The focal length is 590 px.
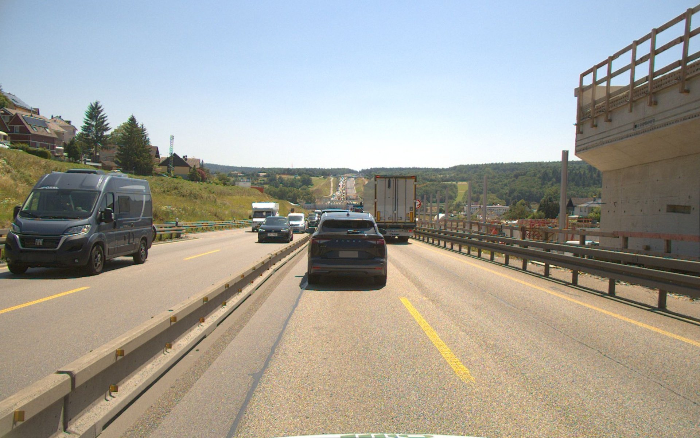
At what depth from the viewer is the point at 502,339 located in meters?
7.58

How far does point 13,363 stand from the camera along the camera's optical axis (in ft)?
19.7

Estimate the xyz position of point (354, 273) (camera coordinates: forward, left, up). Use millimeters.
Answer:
(12530, 20, -1177)

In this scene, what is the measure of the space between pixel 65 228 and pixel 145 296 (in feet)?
15.8

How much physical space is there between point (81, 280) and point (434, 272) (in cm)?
927

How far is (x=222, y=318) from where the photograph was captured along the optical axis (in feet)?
27.2

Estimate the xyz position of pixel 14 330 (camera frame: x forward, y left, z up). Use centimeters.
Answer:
(771, 447, -144)

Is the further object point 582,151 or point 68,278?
point 582,151

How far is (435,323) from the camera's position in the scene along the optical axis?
874 cm

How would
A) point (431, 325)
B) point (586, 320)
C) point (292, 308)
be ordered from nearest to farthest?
1. point (431, 325)
2. point (586, 320)
3. point (292, 308)

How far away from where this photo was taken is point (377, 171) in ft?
118

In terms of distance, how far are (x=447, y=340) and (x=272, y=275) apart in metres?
8.21

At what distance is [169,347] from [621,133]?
1654 centimetres

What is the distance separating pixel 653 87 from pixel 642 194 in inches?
157

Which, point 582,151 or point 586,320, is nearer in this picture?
point 586,320

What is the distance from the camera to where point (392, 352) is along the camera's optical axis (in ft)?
21.9

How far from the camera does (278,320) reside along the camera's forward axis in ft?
28.7

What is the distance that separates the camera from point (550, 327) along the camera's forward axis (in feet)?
28.0

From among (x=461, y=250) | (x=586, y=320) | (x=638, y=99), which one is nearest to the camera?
(x=586, y=320)

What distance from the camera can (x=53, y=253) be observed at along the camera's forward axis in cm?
1393

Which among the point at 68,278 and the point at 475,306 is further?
the point at 68,278

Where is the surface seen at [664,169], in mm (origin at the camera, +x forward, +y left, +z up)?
(18016, -9438, 1340)

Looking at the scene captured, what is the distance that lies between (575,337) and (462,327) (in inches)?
59.2
